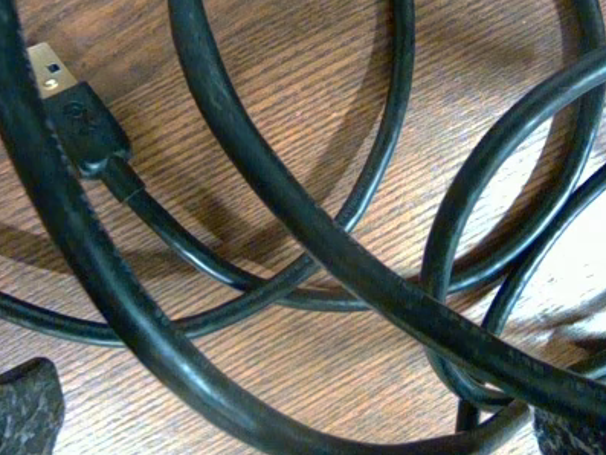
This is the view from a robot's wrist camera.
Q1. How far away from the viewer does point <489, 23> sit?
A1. 0.132 m

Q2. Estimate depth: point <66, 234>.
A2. 0.052 m

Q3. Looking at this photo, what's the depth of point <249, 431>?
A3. 0.061 m

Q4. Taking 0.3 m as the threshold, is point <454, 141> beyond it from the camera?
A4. No

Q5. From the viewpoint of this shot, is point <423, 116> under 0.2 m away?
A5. Yes

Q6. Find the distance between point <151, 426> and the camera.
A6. 0.140 m

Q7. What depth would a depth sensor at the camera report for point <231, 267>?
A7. 0.125 m

